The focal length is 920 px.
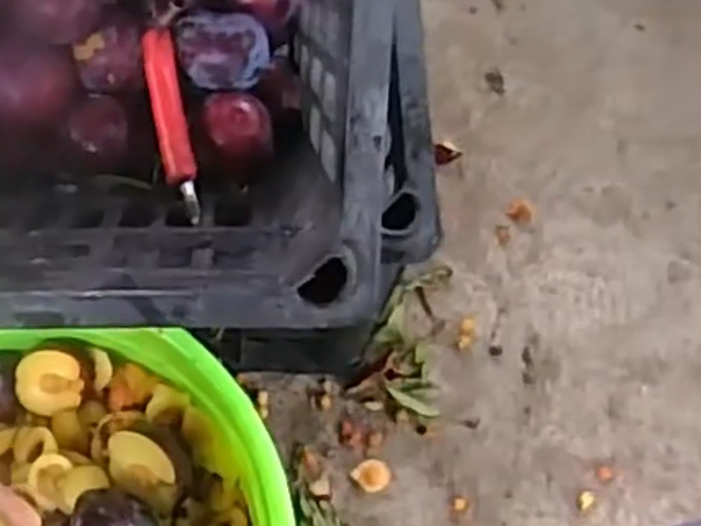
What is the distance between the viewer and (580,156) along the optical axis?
0.83 metres

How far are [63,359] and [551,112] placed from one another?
0.49m

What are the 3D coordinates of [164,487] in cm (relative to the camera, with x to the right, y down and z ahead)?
(-10.2, 12.1, 49.1)

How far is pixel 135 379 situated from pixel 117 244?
5.26 inches

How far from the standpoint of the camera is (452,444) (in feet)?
2.42

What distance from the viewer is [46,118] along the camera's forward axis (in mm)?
492

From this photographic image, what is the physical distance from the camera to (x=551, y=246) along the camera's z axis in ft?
2.63

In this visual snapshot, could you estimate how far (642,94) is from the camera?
85.5cm

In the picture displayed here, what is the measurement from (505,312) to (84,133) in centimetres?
40.3

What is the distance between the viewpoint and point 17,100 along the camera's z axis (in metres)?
0.48

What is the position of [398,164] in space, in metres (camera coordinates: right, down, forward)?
(0.022, -0.052, 0.493)

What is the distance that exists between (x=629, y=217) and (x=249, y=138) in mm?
419

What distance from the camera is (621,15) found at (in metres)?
0.87

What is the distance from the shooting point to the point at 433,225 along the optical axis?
471 millimetres

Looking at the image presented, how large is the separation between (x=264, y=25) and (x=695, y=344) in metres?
0.45

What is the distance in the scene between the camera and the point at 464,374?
2.481ft

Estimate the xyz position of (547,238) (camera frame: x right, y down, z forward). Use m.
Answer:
(0.154, -0.021, 0.805)
